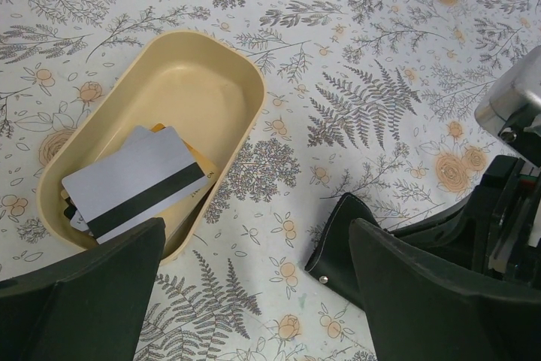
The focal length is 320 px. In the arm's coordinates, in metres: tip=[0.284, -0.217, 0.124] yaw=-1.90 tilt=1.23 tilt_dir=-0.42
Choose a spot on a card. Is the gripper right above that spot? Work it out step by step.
Card: at (131, 184)
Going straight down, the gripper lands at: (222, 255)
Gap right in the image ≈ -0.069 m
Gap up in the image ≈ 0.042 m
Image right, in the arm's axes = (cos(yaw), sin(yaw)) = (cos(-1.90), sin(-1.90)) = (-0.323, -0.946)
Image up, in the arm's axes = (-sin(yaw), cos(yaw)) = (0.946, -0.323)
Move = gap right × image right + gap up × image up = -0.069 × (-0.323, -0.946) + 0.042 × (0.946, -0.323) = (0.062, 0.052) m
Target = tip + move = (0.284, -0.217) + (0.062, 0.052) = (0.346, -0.165) m
Length of the move = √(0.062² + 0.052²) = 0.081 m
Lined up (within 0.02 m)? 0.081 ≥ 0.02, so no
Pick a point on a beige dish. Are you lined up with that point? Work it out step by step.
Beige dish: at (191, 86)
Going straight down, the gripper lands at: (222, 255)
Gap right in the image ≈ -0.035 m
Gap up in the image ≈ 0.146 m
Image right, in the arm's axes = (cos(yaw), sin(yaw)) = (cos(-1.90), sin(-1.90)) = (-0.323, -0.946)
Image up, in the arm's axes = (-sin(yaw), cos(yaw)) = (0.946, -0.323)
Move = gap right × image right + gap up × image up = -0.035 × (-0.323, -0.946) + 0.146 × (0.946, -0.323) = (0.149, -0.014) m
Target = tip + move = (0.284, -0.217) + (0.149, -0.014) = (0.433, -0.231) m
Length of the move = √(0.149² + (-0.014)²) = 0.150 m
Lined up (within 0.02 m)? 0.150 ≥ 0.02, so no
